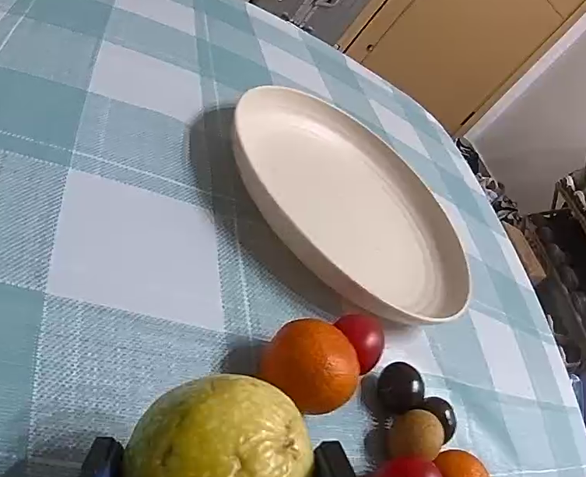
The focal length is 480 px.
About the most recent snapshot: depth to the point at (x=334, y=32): 1643 mm
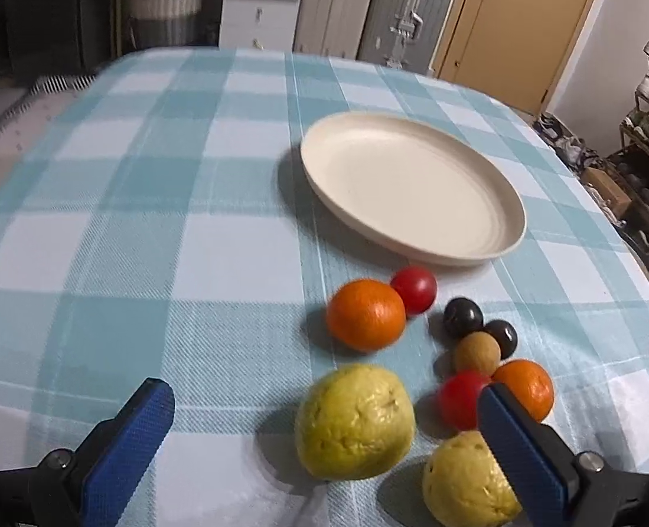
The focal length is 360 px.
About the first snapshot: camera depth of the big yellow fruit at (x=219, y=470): 87 mm
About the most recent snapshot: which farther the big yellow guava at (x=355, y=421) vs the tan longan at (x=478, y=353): the tan longan
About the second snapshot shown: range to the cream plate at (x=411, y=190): 296 mm
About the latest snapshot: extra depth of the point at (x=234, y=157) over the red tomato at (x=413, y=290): 92 mm
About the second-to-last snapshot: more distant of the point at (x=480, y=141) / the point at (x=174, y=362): the point at (x=480, y=141)
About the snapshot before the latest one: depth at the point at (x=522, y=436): 303 mm
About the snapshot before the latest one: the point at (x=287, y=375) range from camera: 172 mm
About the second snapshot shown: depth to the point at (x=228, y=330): 184 mm
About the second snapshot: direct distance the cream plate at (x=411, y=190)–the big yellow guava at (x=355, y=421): 221 mm
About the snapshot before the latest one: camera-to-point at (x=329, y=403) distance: 174 mm
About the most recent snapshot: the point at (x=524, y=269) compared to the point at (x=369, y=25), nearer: the point at (x=524, y=269)
